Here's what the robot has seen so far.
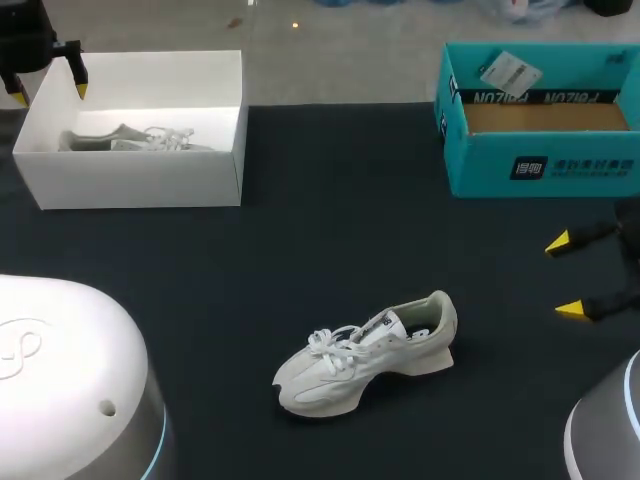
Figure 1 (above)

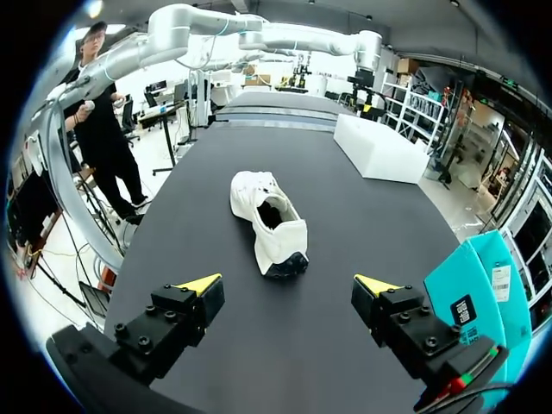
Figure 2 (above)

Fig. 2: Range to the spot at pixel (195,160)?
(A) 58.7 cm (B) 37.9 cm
A

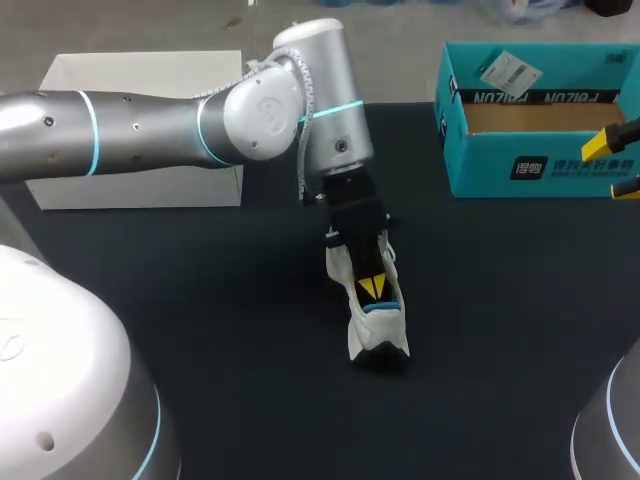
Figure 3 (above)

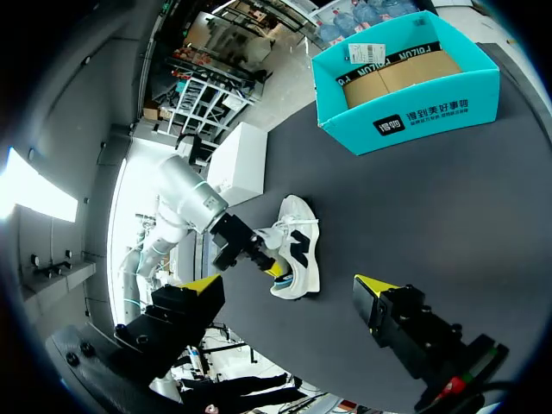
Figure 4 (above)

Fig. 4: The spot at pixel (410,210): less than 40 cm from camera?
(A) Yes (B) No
A

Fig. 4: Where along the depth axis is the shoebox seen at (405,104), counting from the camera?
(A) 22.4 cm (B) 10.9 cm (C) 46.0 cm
A

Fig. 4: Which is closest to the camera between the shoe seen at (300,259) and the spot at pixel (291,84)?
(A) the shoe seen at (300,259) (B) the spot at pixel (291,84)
A

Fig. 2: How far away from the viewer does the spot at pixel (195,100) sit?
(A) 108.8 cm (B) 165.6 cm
B

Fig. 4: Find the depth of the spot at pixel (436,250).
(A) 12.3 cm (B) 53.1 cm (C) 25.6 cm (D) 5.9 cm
C

